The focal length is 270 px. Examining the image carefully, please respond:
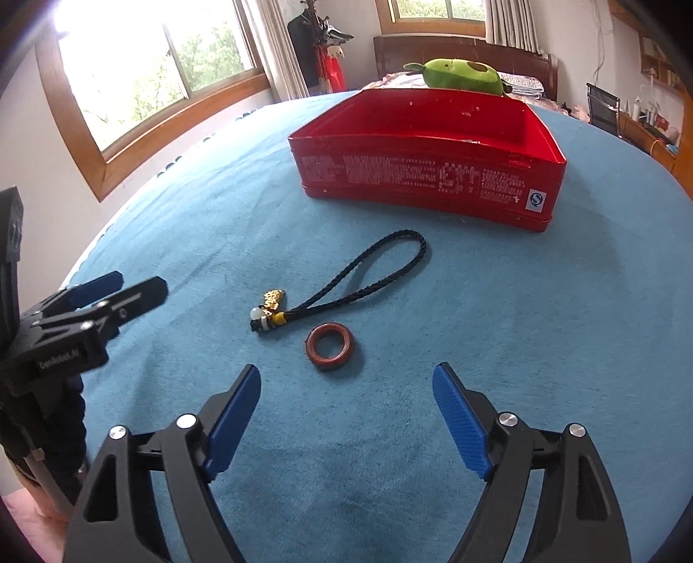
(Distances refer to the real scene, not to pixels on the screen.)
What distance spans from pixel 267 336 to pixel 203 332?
60 mm

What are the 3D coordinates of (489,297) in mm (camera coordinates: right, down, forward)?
(95, 1, 158)

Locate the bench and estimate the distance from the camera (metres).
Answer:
(541, 325), 0.138 metres

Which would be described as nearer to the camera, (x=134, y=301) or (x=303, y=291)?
(x=134, y=301)

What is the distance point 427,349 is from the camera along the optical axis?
14.8 centimetres

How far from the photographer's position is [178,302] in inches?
8.42

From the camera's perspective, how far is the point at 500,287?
0.160 metres

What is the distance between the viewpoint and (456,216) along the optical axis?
20.7cm

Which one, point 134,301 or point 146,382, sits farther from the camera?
point 146,382

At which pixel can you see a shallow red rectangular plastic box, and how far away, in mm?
(428, 173), 190 mm

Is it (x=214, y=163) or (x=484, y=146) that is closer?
(x=484, y=146)

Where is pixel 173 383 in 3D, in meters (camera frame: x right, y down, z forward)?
(-0.131, 0.067, 0.165)

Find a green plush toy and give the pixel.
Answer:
(458, 75)

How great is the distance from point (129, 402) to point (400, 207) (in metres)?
0.300

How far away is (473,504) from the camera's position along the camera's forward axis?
0.091 metres

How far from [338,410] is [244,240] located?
182 mm

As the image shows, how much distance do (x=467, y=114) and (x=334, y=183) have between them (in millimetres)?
253

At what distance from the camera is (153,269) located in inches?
10.14

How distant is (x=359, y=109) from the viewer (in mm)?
329

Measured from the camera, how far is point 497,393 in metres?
0.123
